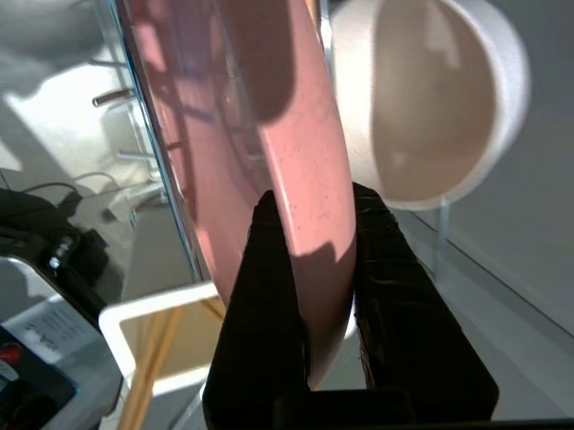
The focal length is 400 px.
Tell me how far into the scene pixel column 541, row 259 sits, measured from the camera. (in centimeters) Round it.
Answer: 33 centimeters
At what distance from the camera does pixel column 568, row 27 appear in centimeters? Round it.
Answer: 26 centimeters
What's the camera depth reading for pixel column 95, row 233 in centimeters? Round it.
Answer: 75 centimeters
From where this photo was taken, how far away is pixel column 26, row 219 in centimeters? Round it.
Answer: 72 centimeters
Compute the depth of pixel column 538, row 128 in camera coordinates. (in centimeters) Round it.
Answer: 30 centimeters
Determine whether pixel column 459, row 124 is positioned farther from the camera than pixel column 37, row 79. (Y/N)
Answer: N
